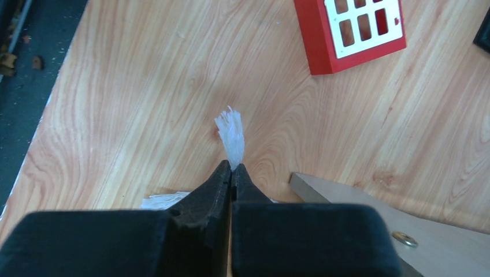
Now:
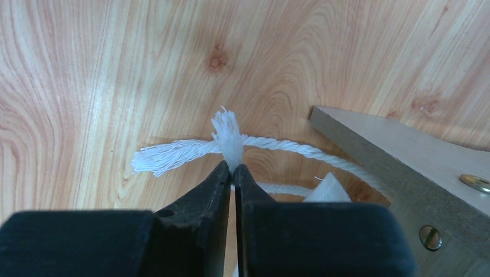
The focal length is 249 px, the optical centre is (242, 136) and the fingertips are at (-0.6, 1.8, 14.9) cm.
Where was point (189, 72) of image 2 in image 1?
[197, 138]
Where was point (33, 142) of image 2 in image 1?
[60, 183]
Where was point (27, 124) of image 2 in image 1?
[60, 167]
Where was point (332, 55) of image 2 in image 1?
[308, 134]
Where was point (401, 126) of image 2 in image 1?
[364, 194]
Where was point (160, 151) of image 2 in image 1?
[164, 199]
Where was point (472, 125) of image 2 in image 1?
[424, 198]
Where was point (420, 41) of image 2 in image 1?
[375, 129]
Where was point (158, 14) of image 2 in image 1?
[180, 95]
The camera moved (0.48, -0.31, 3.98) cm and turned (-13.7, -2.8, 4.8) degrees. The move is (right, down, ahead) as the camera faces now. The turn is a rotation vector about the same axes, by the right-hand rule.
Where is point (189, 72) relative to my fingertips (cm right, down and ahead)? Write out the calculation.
In image 1: (197, 138)
Lens distortion: small
Without the rotation = (197, 138) rotated by (13.7, 2.8, -4.8) degrees = (206, 81)
Parallax in x = 206 - 189 = 17 px
Pixels from centre = 206 - 242 = -36 px
Depth = (focal length * move right - pixels from centre * move ahead) / parallax = (249 * 0.48 - (-36) * 3.98) / 17 = (119.52 - (-143.28)) / 17 = 262.8 / 17 = 15.5 cm
Right of the camera = (x - centre x) * depth / focal length = (189 - 242) * 15.5 / 249 = -3.3 cm
Down from the camera = (y - centre y) * depth / focal length = (72 - 136) * 15.5 / 249 = -4.0 cm
From the fingertips = (right, down, depth) - fingertips = (-3.3, -4.0, 15.5) - (-0.6, 1.8, 14.9) = (-2.7, -5.8, 0.6) cm
Is that point where the fingertips would close? no
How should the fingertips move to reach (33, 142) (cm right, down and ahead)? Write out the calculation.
In image 1: (60, 183)
Lens distortion: small
Without the rotation = (60, 183) rotated by (13.7, 2.8, -4.8) degrees = (84, 136)
Parallax in x = 84 - 33 = 51 px
Pixels from centre = 84 - 242 = -158 px
Depth = (focal length * move right - pixels from centre * move ahead) / parallax = (249 * 0.48 - (-158) * 3.98) / 51 = (119.52 - (-628.84)) / 51 = 748.36 / 51 = 14.7 cm
Right of the camera: about -12.5 cm
Down from the camera: about 0.4 cm
From the fingertips = (right, down, depth) - fingertips = (-12.5, 0.4, 14.7) - (-0.6, 1.8, 14.9) = (-11.9, -1.4, -0.2) cm
Is that point where the fingertips would close? no
